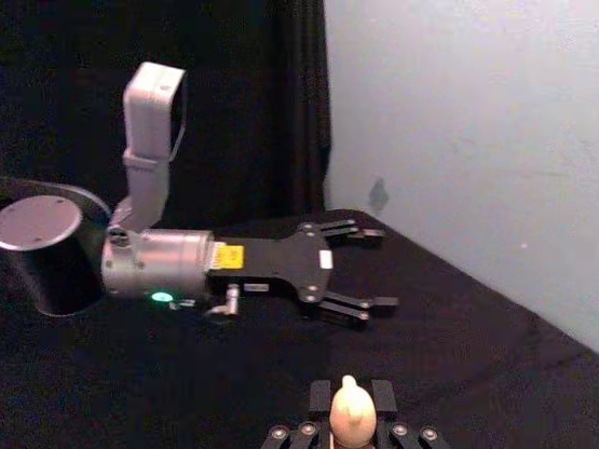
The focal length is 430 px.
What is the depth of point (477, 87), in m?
0.535
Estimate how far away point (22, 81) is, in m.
0.714
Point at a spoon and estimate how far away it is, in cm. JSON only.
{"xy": [352, 410], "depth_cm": 13.8}
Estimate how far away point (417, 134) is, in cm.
66.1
